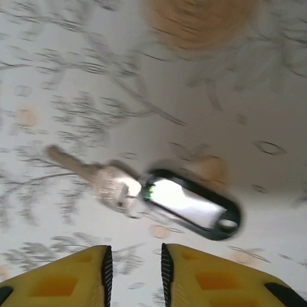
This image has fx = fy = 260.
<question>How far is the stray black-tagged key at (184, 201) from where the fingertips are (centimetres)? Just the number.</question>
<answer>3.5</answer>
